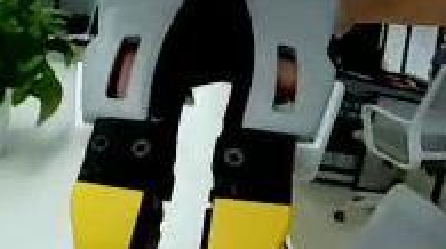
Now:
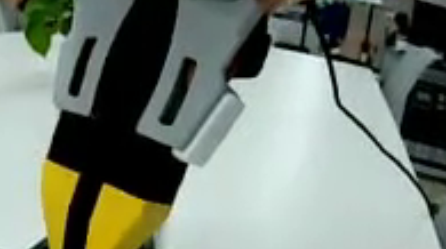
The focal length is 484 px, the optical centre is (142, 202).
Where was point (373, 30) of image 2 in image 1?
hidden
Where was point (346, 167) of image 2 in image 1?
hidden
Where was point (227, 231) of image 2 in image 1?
out of view
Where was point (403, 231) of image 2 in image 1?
out of view
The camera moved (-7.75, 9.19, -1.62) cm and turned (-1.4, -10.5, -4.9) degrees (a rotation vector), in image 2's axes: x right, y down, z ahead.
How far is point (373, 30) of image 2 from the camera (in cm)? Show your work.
Same point in image 1: hidden, so can't triangulate
Depth: about 449.6 cm
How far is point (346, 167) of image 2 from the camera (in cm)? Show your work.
Same point in image 1: hidden, so can't triangulate
Depth: about 60.7 cm
